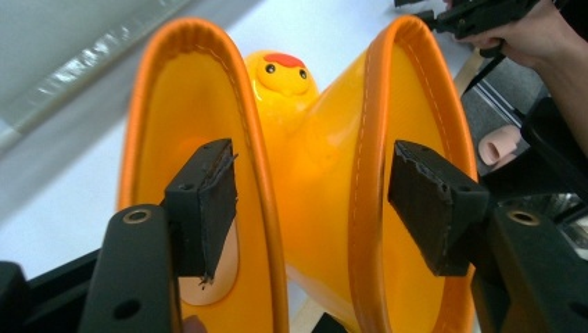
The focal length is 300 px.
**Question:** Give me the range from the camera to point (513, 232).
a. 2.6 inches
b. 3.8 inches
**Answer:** a

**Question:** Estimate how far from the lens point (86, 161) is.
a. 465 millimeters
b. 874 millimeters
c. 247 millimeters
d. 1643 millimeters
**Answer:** c

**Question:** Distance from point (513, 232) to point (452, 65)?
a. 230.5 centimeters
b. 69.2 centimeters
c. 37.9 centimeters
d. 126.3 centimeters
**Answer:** c

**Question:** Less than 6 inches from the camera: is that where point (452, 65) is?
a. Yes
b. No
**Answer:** b

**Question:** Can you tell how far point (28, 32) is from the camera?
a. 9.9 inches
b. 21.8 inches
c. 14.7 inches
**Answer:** a

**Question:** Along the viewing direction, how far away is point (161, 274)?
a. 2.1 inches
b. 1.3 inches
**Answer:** a

